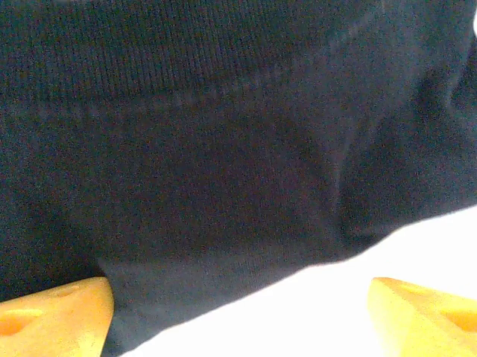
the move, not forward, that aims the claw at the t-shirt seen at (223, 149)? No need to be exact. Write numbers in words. Left by five millimetres and up by forty millimetres
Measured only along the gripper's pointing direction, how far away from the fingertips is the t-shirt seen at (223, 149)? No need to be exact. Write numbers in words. Twenty-four millimetres
